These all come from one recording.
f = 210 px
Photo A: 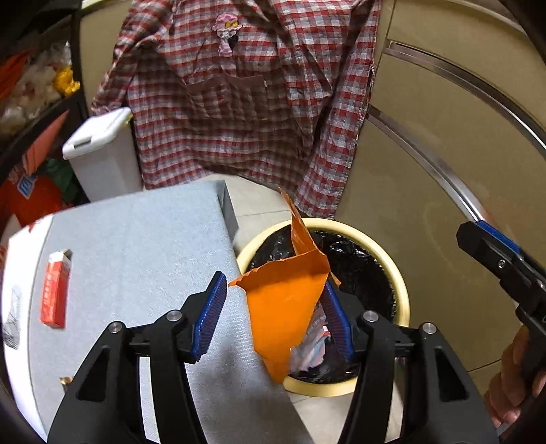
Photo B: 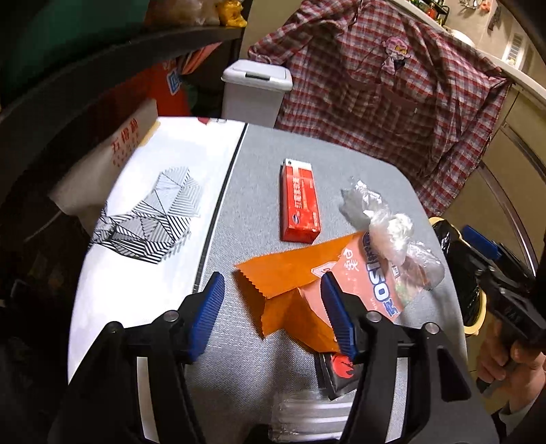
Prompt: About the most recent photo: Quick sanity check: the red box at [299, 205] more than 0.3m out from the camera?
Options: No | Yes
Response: No

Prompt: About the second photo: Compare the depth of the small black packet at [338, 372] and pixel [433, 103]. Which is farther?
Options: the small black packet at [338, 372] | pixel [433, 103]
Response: pixel [433, 103]

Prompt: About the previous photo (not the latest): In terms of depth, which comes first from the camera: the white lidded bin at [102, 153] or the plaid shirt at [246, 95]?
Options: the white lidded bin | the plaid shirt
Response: the white lidded bin

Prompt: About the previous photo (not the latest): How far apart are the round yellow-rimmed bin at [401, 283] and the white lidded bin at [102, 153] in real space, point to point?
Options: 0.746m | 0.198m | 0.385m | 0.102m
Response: 0.746m

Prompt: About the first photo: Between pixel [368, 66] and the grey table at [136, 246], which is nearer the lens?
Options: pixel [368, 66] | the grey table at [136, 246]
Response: the grey table at [136, 246]

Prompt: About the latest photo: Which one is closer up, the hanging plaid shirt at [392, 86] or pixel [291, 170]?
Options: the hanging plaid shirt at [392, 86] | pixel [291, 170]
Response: pixel [291, 170]

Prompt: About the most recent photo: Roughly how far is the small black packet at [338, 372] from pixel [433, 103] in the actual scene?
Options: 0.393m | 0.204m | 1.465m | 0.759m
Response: 0.759m

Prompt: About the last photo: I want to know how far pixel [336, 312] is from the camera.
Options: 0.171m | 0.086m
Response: 0.086m

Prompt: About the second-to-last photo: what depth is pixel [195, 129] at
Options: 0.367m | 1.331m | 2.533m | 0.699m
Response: 0.699m

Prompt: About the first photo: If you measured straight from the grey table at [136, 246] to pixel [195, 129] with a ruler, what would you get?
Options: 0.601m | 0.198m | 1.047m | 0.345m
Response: 0.601m

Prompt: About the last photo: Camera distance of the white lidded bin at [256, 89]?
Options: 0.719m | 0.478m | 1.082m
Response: 0.478m

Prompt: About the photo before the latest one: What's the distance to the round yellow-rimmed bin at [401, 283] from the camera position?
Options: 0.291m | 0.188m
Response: 0.291m

